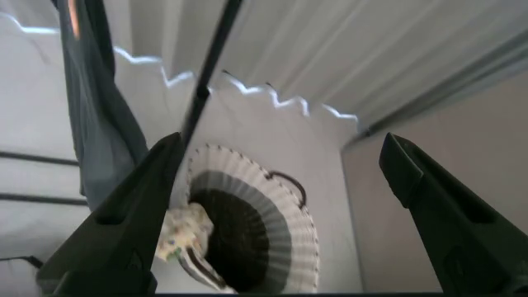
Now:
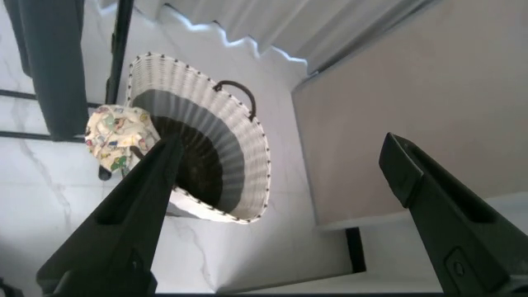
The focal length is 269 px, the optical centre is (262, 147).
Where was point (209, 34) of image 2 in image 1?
[260, 96]
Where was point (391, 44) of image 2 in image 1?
[453, 116]
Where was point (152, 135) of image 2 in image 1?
[205, 228]
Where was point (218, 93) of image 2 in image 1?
[269, 180]
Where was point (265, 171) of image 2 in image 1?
[313, 263]
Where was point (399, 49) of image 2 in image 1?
[463, 122]
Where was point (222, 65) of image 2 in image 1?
[272, 127]
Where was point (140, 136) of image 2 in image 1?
[195, 236]
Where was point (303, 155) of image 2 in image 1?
[352, 220]
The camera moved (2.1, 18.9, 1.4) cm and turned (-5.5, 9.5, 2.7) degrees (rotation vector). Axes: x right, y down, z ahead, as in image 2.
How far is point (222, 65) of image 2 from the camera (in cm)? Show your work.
In image 1: (272, 127)
Lens distortion: small
Corrected for the turn = (272, 127) rotated by (5.5, -9.5, -2.7) degrees = (225, 101)
Parallax in y = 101 − 65 = 36 px
Pixels from centre = 101 − 147 = -46 px
Depth = (focal length × move down − pixels from centre × move ahead) / parallax = (269 × 18.9 − (-46) × 1.4) / 36 = (5084.1 − (-64.4)) / 36 = 5148.5 / 36 = 143.0 cm
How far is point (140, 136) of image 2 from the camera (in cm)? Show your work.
In image 1: (195, 236)
Lens distortion: small
Corrected for the turn = (195, 236) rotated by (5.5, -9.5, -2.7) degrees = (152, 216)
Parallax in y = 216 − 136 = 80 px
Pixels from centre = 216 − 147 = 69 px
Depth = (focal length × move down − pixels from centre × move ahead) / parallax = (269 × 18.9 − 69 × 1.4) / 80 = (5084.1 − 96.6) / 80 = 4987.5 / 80 = 62.3 cm
